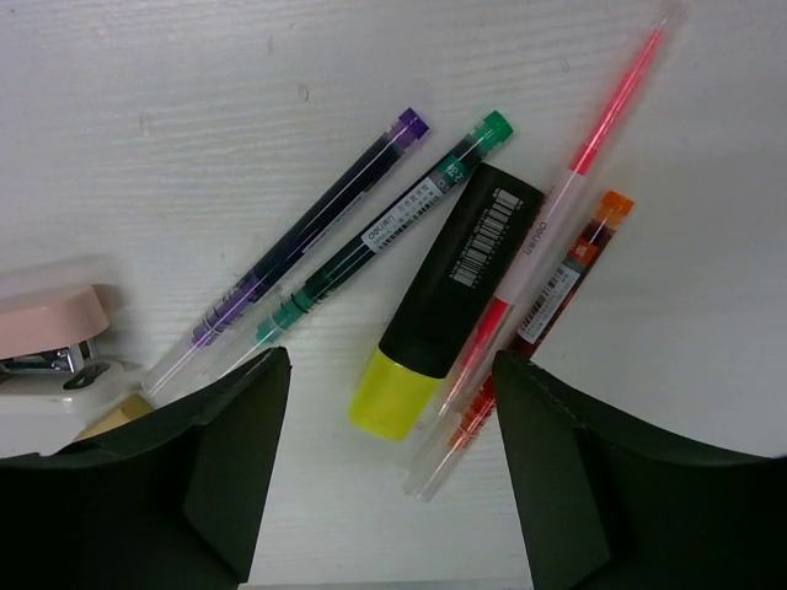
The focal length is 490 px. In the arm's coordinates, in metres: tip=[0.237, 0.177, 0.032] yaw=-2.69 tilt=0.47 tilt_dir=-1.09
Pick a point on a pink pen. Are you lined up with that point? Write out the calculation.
Pink pen: at (542, 239)
Spot straight below the gripper: (391, 330)
Offset right in the picture ≈ 0.050 m
Offset up in the picture ≈ 0.031 m
Picture right, in the arm's axes = (cos(yaw), sin(yaw)) = (cos(-2.69), sin(-2.69)) = (-0.900, -0.436)
Picture up, in the arm's axes = (-sin(yaw), cos(yaw)) = (0.436, -0.900)
Move = offset right × picture right + offset up × picture up = 0.050 × (-0.900, -0.436) + 0.031 × (0.436, -0.900) = (-0.031, -0.050) m
Target = tip + move = (0.237, 0.177) + (-0.031, -0.050) = (0.206, 0.127) m
Distance to move = √((-0.031)² + (-0.050)²) = 0.059 m
Lined up (within 0.02 m)? 0.059 ≥ 0.02, so no
